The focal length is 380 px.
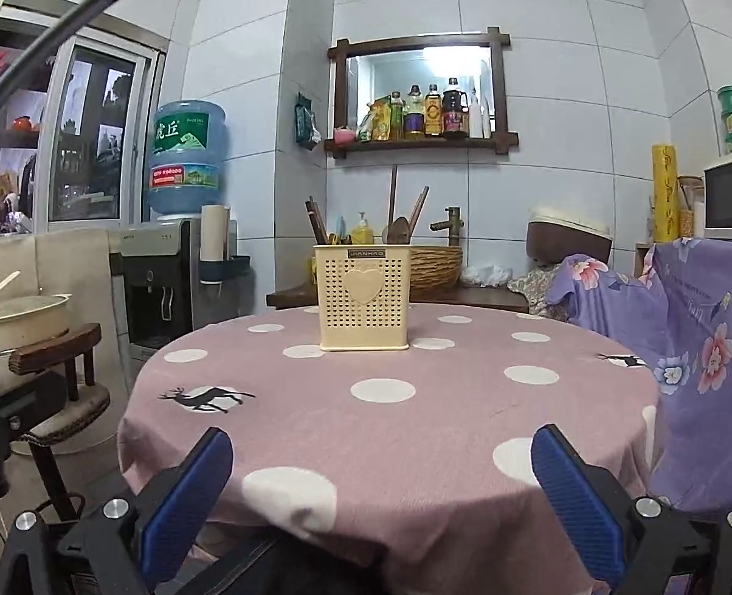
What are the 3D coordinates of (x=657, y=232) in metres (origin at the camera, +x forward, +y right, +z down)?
(0.994, 1.004, -0.248)

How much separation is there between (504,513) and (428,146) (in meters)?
1.383

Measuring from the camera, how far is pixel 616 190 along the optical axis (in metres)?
1.182

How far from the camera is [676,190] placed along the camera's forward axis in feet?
3.011

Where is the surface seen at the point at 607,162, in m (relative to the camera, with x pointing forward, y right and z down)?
(1.177, 0.937, -0.552)

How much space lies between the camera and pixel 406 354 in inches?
20.74

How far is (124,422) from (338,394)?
9.58 inches

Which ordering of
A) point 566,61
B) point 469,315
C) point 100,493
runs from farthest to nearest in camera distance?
point 566,61 > point 100,493 > point 469,315

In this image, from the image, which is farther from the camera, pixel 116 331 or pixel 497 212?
pixel 497 212

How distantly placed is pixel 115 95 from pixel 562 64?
69.13 inches

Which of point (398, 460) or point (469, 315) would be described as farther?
point (469, 315)

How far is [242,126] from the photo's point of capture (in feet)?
3.942

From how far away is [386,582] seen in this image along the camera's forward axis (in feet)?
0.745

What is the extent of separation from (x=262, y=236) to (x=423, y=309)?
64.1 centimetres

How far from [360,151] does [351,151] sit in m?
0.049

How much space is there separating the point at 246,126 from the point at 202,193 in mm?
300

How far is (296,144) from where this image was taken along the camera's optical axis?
4.271 feet

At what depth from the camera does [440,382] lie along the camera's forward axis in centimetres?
41.5

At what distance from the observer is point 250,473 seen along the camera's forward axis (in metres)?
0.238

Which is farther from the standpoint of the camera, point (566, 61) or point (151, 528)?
point (566, 61)

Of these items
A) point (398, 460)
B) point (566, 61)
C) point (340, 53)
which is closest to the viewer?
point (398, 460)

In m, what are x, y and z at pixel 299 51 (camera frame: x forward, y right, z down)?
(1.218, -0.267, -0.965)

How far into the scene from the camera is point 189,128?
1.024 meters
